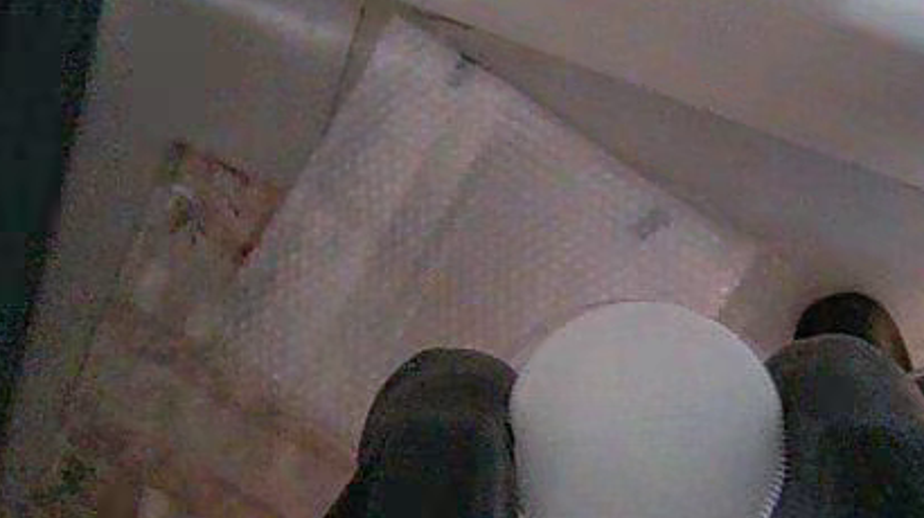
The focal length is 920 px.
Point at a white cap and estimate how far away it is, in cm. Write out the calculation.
Position in the image: (643, 406)
Opposite edges: (517, 445), (780, 445)
Size in pixels = 780 - 517 = 263 px
Physical size: about 2.5 cm
Distance = focal length * physical size / size in pixels = 920 * 2.5 / 263 = 8.7 cm
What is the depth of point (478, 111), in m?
0.619
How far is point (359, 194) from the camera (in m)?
0.643
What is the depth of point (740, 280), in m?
0.604
